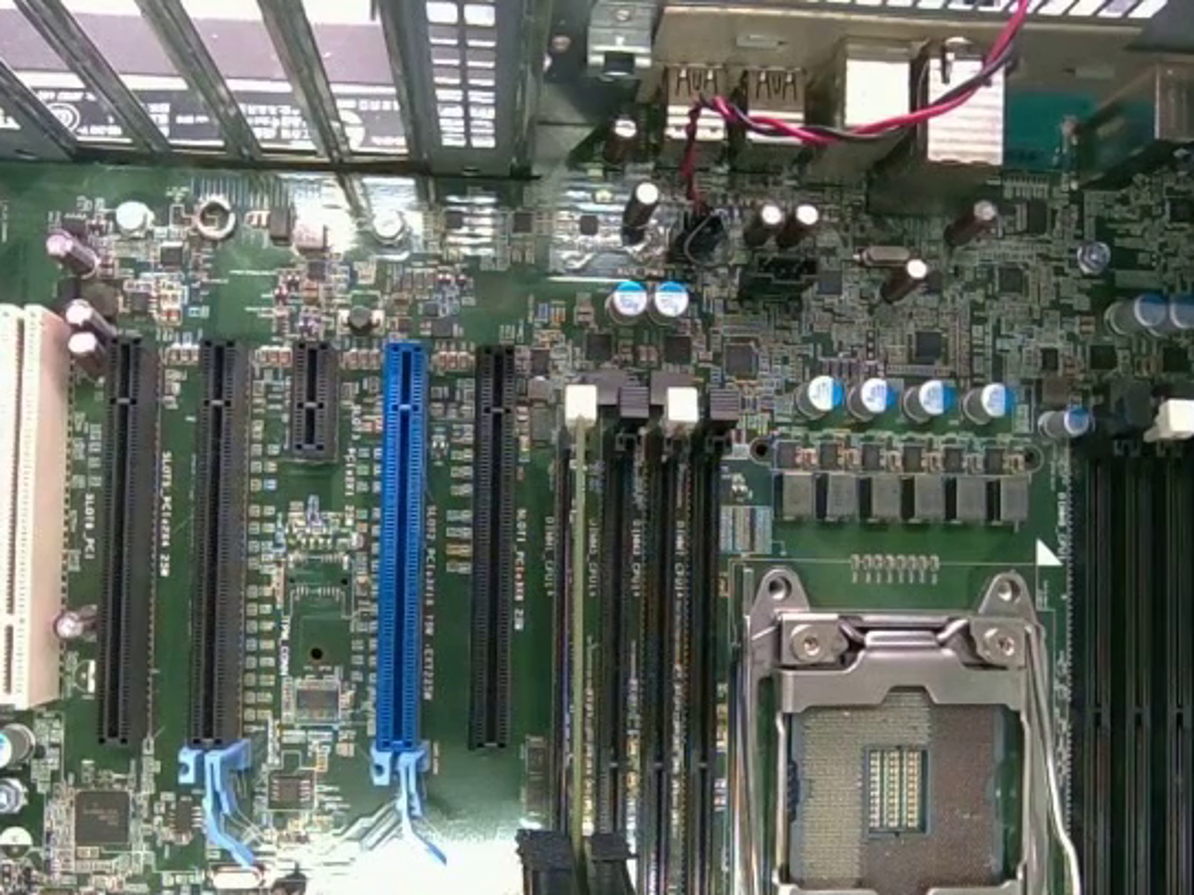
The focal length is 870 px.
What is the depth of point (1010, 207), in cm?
21.3
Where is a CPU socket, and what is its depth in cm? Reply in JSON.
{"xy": [902, 779], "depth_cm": 20.4}
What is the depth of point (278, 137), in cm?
19.2
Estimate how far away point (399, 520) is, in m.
0.197
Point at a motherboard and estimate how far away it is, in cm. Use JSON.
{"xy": [449, 517], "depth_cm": 20.3}
